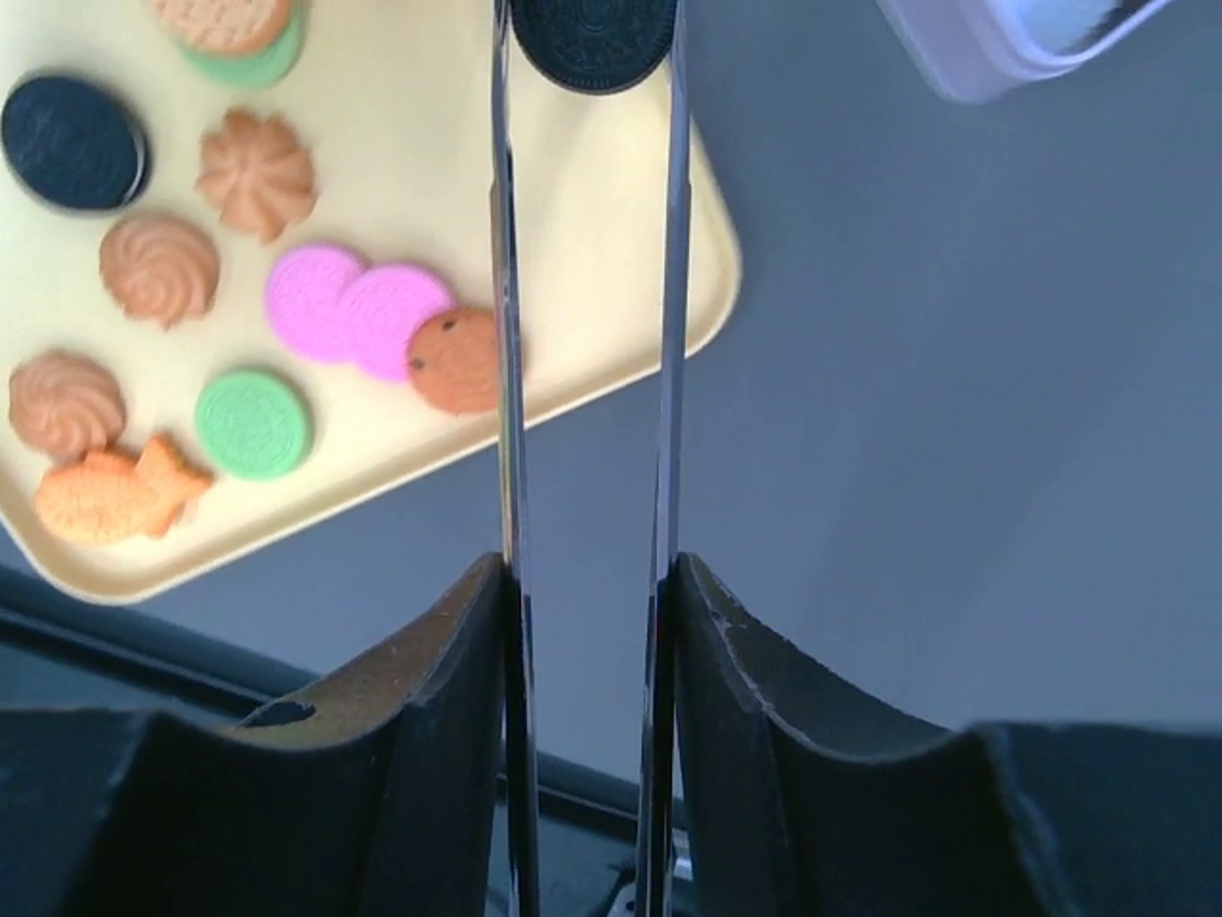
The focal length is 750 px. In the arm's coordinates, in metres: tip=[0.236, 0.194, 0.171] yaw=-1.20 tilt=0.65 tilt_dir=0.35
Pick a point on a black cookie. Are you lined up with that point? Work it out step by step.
Black cookie: pixel (73, 144)
Spot straight below the gripper: (590, 428)
Error right in the image ≈ -0.178 m
Error up in the image ≈ 0.102 m
Image right, in the arm's axes = (cos(yaw), sin(yaw)) = (cos(-1.20), sin(-1.20)) = (0.362, -0.932)
Image up, in the arm's axes = (-sin(yaw), cos(yaw)) = (0.932, 0.362)
Move = error right * image right + error up * image up = -0.178 * (0.362, -0.932) + 0.102 * (0.932, 0.362) = (0.031, 0.203) m
Target = tip + move = (0.236, 0.194) + (0.031, 0.203) = (0.267, 0.397) m
Distance to move = sqrt(0.031^2 + 0.203^2) = 0.205 m
Lined up (within 0.02 m)? 0.205 >= 0.02, so no
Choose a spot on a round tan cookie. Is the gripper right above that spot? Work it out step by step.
Round tan cookie: pixel (214, 27)
Spot straight below the gripper: (590, 428)
Error right in the image ≈ -0.122 m
Error up in the image ≈ 0.138 m
Image right, in the arm's axes = (cos(yaw), sin(yaw)) = (cos(-1.20), sin(-1.20)) = (0.362, -0.932)
Image up, in the arm's axes = (-sin(yaw), cos(yaw)) = (0.932, 0.362)
Move = error right * image right + error up * image up = -0.122 * (0.362, -0.932) + 0.138 * (0.932, 0.362) = (0.084, 0.164) m
Target = tip + move = (0.236, 0.194) + (0.084, 0.164) = (0.320, 0.358) m
Distance to move = sqrt(0.084^2 + 0.164^2) = 0.184 m
Lined up (within 0.02 m)? 0.184 >= 0.02, so no
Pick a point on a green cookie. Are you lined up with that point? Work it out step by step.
Green cookie: pixel (252, 421)
Spot straight below the gripper: (590, 428)
Error right in the image ≈ -0.130 m
Error up in the image ≈ 0.004 m
Image right, in the arm's axes = (cos(yaw), sin(yaw)) = (cos(-1.20), sin(-1.20)) = (0.362, -0.932)
Image up, in the arm's axes = (-sin(yaw), cos(yaw)) = (0.932, 0.362)
Move = error right * image right + error up * image up = -0.130 * (0.362, -0.932) + 0.004 * (0.932, 0.362) = (-0.043, 0.123) m
Target = tip + move = (0.236, 0.194) + (-0.043, 0.123) = (0.193, 0.317) m
Distance to move = sqrt((-0.043)^2 + 0.123^2) = 0.130 m
Lined up (within 0.02 m)? 0.130 >= 0.02, so no
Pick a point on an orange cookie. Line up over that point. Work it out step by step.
Orange cookie: pixel (107, 497)
Spot straight below the gripper: (590, 428)
Error right in the image ≈ -0.186 m
Error up in the image ≈ -0.024 m
Image right, in the arm's axes = (cos(yaw), sin(yaw)) = (cos(-1.20), sin(-1.20)) = (0.362, -0.932)
Image up, in the arm's axes = (-sin(yaw), cos(yaw)) = (0.932, 0.362)
Move = error right * image right + error up * image up = -0.186 * (0.362, -0.932) + (-0.024) * (0.932, 0.362) = (-0.090, 0.165) m
Target = tip + move = (0.236, 0.194) + (-0.090, 0.165) = (0.146, 0.359) m
Distance to move = sqrt((-0.090)^2 + 0.165^2) = 0.188 m
Lined up already (within 0.02 m)? 0.188 >= 0.02, so no
